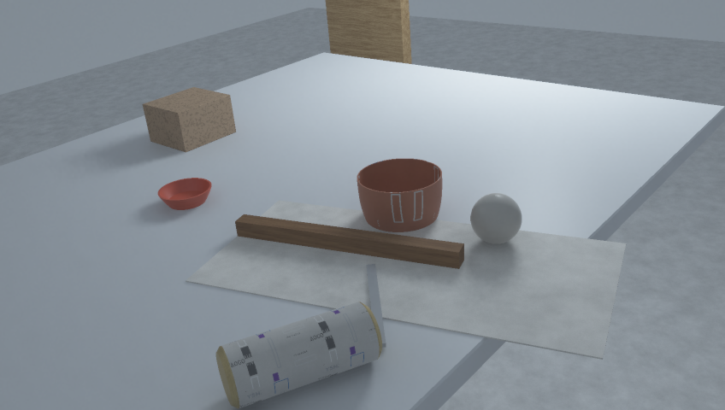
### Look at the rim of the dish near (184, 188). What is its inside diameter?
about 6.7 centimeters

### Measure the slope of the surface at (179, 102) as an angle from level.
about 0°

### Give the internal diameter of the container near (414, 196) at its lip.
about 10.0 centimeters

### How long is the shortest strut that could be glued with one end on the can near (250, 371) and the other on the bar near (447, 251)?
about 14.3 centimeters

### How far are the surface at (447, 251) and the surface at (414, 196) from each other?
about 9.1 centimeters

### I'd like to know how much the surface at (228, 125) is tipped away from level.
about 90°

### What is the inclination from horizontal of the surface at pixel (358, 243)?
about 90°

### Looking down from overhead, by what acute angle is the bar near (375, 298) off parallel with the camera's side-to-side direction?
about 87°

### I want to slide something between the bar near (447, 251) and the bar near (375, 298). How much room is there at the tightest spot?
about 2.1 centimeters

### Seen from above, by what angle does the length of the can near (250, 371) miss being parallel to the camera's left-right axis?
about 24°

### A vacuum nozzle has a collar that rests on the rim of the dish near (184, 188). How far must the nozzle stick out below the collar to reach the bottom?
about 1.5 centimeters

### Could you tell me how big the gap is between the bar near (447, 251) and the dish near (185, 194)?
about 9.8 centimeters

